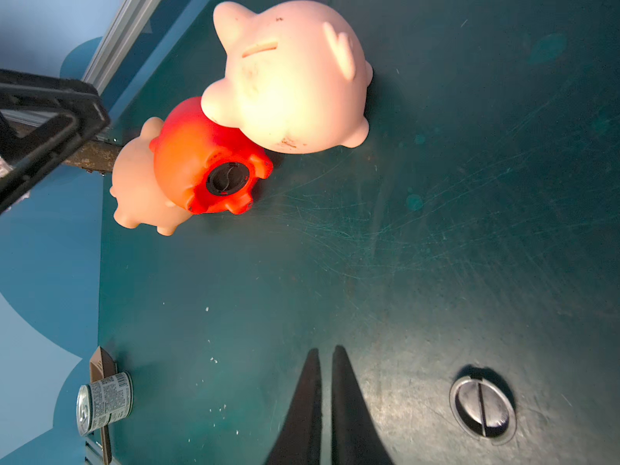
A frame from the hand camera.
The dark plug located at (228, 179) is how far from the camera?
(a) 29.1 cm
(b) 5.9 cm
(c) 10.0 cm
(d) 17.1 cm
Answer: a
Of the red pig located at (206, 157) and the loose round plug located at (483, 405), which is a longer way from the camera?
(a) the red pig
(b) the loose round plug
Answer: a
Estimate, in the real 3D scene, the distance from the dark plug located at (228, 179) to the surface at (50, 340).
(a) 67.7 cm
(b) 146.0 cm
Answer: a
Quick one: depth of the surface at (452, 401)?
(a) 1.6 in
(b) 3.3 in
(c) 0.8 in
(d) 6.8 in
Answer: d
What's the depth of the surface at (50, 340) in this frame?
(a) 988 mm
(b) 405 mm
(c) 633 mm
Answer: c
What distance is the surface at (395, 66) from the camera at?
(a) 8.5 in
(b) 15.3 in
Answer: a
